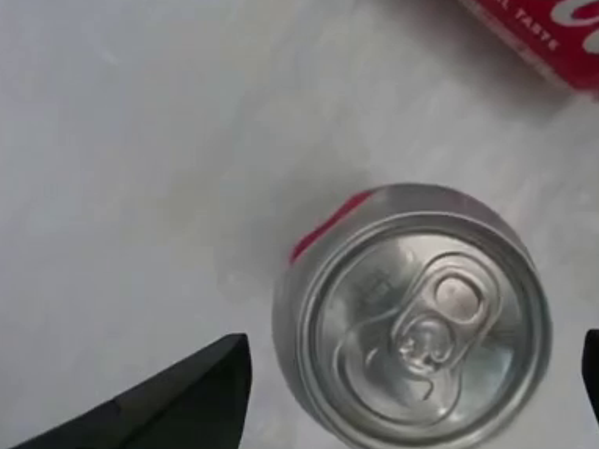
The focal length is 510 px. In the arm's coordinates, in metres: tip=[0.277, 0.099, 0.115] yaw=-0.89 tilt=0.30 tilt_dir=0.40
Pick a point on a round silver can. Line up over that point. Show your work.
Round silver can: at (413, 325)
Where the gripper would land: (416, 366)
Offset right in the image ≈ -0.001 m
Offset up in the image ≈ 0.008 m
Image right, in the arm's axes = (cos(yaw), sin(yaw)) = (cos(-0.89), sin(-0.89)) = (0.629, -0.777)
Image up, in the arm's axes = (-sin(yaw), cos(yaw)) = (0.777, 0.629)
Move = offset right × image right + offset up × image up = -0.001 × (0.629, -0.777) + 0.008 × (0.777, 0.629) = (0.006, 0.006) m
New position = tip + move = (0.277, 0.099) + (0.006, 0.006) = (0.283, 0.105) m
Distance to move = √(0.006² + 0.006²) = 0.008 m
Lined up before moving (within 0.02 m)? 0.008 < 0.02, so yes
